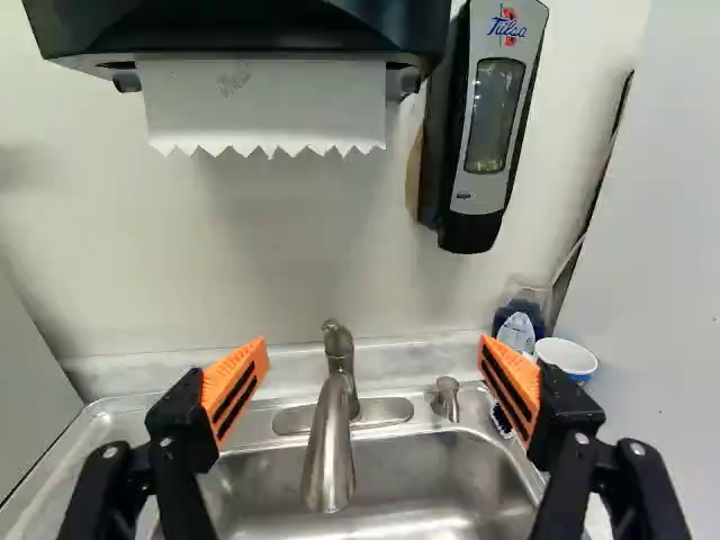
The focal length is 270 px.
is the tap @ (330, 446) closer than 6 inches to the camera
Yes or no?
no
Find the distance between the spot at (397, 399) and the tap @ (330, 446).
approx. 11.6 inches
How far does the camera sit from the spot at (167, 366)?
approx. 20.0 inches
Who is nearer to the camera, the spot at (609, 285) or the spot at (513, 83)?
the spot at (513, 83)
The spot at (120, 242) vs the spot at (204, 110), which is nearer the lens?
the spot at (204, 110)
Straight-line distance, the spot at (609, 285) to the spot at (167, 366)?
approx. 30.5 inches
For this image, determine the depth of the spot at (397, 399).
approx. 20.5 inches
